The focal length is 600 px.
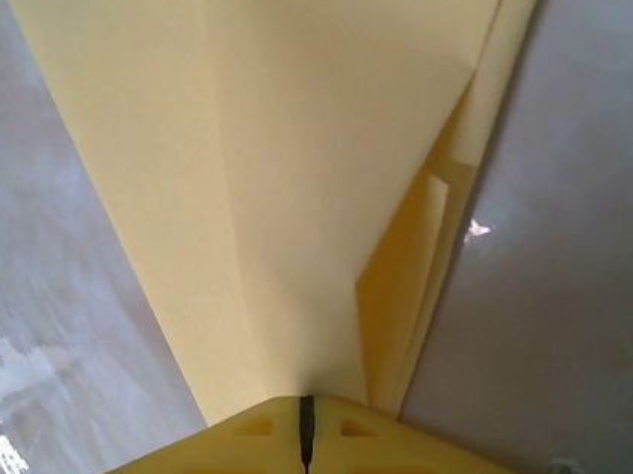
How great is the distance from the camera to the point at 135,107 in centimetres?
10.3

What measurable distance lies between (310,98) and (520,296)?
0.117 ft

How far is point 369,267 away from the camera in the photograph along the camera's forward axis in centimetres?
8.0

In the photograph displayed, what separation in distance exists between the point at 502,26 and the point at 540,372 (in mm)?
38

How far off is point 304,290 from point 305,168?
0.019 meters

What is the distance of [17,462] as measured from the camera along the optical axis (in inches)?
8.71

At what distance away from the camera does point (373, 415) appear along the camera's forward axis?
0.084m

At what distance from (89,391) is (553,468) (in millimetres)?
122

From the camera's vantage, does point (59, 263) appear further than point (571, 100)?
Yes

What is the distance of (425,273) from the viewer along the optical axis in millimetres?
74

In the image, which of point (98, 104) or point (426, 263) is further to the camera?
point (98, 104)

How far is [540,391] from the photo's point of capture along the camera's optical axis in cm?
6.9

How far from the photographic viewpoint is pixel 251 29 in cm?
8.0

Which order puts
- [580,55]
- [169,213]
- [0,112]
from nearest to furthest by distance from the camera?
[580,55], [169,213], [0,112]

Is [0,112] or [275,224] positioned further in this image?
[0,112]

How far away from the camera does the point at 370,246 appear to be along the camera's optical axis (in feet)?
0.257

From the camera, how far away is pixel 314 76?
0.247ft

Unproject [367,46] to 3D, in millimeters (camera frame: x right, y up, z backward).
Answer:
(6, 22, -69)

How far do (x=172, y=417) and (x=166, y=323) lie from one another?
0.95 inches

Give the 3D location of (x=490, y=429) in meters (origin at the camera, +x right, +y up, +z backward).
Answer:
(0.022, -0.024, -0.075)

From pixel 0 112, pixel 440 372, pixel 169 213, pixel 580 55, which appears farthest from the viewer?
pixel 0 112

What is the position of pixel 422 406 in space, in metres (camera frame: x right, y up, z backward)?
(0.014, -0.023, -0.082)
